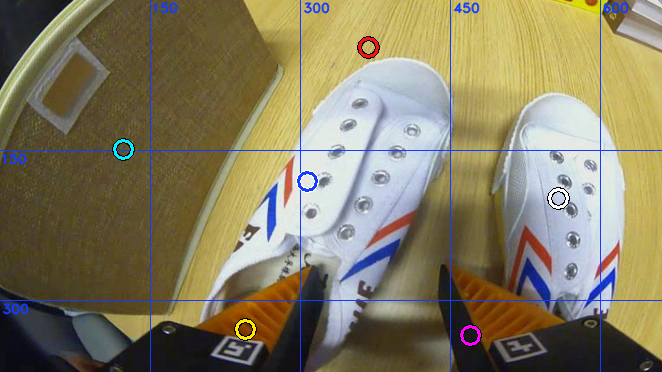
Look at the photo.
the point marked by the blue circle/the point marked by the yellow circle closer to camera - the point marked by the yellow circle
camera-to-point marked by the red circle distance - 25 centimetres
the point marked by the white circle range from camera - 12 centimetres
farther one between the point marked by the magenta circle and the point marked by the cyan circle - the point marked by the cyan circle
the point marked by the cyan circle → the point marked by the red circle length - 23 centimetres
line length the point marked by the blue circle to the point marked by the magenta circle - 11 centimetres
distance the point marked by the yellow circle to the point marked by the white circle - 15 centimetres
